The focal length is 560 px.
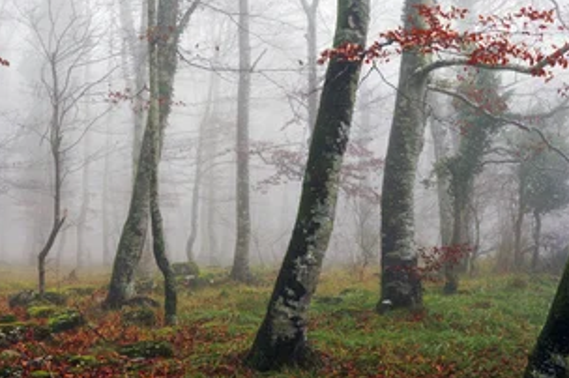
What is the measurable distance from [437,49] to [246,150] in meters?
10.00

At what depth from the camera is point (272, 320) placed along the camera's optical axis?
6360 mm

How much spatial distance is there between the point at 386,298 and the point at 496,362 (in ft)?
9.64

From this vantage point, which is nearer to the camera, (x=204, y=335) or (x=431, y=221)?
(x=204, y=335)

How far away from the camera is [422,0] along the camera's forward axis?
11062mm

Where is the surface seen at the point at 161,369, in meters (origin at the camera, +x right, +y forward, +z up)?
(-1.45, 6.41, -2.12)

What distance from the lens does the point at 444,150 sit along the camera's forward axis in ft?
61.4

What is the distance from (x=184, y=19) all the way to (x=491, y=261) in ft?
45.5

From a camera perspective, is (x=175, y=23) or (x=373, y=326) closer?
(x=373, y=326)

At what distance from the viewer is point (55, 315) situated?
8995mm

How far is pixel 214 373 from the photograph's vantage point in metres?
6.25

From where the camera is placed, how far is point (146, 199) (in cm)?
1125

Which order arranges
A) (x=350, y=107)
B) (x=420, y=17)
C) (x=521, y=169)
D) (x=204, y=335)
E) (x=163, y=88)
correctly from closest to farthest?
(x=350, y=107) < (x=204, y=335) < (x=420, y=17) < (x=163, y=88) < (x=521, y=169)

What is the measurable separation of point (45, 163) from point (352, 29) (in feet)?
84.0

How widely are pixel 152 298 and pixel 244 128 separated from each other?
7654mm

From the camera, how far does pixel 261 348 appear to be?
20.8ft

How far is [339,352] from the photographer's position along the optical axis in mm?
7094

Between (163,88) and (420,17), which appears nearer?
(420,17)

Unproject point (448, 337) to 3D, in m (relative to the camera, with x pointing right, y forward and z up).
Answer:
(2.30, 8.15, -2.12)

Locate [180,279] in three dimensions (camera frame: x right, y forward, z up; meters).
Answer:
(-2.74, 14.34, -2.37)

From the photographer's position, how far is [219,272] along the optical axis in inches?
681

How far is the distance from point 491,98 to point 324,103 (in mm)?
8054

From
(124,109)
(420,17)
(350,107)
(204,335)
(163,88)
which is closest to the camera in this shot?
(350,107)
